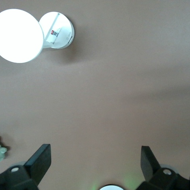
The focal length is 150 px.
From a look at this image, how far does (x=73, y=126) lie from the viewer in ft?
2.101

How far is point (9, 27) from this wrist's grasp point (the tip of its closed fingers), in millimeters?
349

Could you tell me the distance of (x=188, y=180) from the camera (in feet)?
0.325

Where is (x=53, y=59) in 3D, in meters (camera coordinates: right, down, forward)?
(-0.154, -0.133, 0.589)

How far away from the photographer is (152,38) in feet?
1.765

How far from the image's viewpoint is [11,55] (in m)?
0.373

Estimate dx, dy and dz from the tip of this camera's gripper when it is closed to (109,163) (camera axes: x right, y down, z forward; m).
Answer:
(0.061, 0.237, 0.501)

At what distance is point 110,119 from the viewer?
2.031 feet

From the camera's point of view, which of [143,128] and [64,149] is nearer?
[143,128]

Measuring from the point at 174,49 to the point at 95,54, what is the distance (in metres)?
0.291

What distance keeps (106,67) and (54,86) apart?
0.704 ft

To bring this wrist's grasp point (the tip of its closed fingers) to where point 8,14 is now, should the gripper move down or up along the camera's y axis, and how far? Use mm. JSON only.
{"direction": "up", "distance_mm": 241}

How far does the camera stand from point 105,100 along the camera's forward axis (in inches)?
23.76

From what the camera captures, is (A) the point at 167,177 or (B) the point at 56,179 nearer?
(A) the point at 167,177

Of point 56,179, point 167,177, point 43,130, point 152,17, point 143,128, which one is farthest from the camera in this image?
point 56,179

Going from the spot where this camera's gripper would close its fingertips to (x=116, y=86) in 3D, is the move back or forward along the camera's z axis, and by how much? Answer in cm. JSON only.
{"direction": "forward", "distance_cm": 42.4}

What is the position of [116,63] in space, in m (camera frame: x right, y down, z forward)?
(0.079, -0.119, 0.569)

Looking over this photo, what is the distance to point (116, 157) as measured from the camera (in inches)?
25.74

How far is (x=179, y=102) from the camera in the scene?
577 mm

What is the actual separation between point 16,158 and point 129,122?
1.733ft

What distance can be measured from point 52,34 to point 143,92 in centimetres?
39.3

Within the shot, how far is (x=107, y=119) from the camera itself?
62.0 centimetres

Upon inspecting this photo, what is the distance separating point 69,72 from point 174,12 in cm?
43.0

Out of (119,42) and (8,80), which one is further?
(8,80)

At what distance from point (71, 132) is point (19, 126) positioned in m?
0.221

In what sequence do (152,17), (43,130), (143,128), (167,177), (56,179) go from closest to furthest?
(167,177), (152,17), (143,128), (43,130), (56,179)

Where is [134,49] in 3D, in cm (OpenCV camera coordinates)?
(14.4, -16.4, 55.2)
